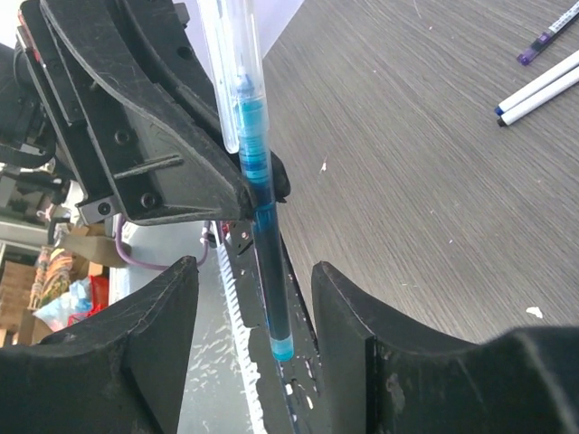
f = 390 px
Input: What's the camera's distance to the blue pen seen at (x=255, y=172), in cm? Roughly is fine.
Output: 12 centimeters or so.
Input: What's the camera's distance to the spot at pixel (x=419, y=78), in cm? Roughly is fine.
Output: 42 centimeters or so.
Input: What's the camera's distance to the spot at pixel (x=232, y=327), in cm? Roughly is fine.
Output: 53 centimeters or so.
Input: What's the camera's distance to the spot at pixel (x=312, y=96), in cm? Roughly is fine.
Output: 56 centimeters or so.
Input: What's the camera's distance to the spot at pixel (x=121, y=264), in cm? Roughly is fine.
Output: 91 centimeters or so.
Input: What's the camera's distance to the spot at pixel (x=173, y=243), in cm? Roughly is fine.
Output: 77 centimeters or so.
